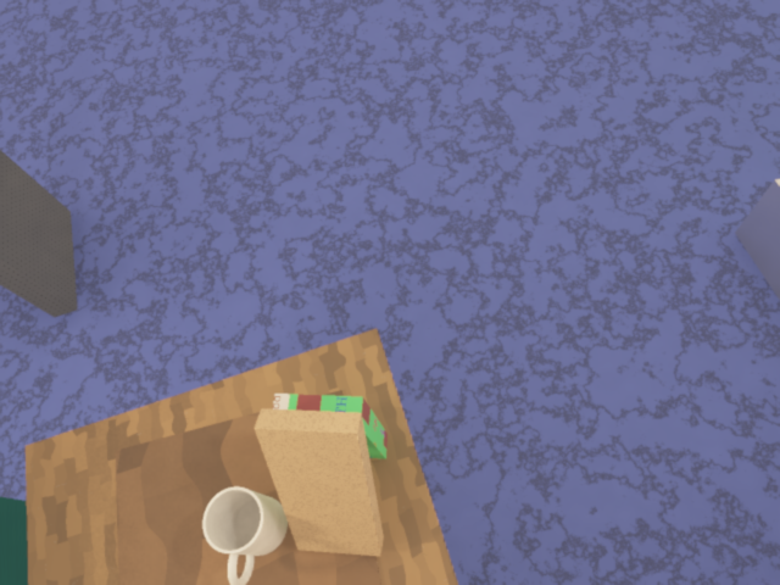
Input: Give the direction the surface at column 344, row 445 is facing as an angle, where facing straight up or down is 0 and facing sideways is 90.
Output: 64 deg
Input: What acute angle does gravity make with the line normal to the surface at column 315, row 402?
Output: 0 deg
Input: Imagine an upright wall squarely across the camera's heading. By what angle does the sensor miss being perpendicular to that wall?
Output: 26 deg
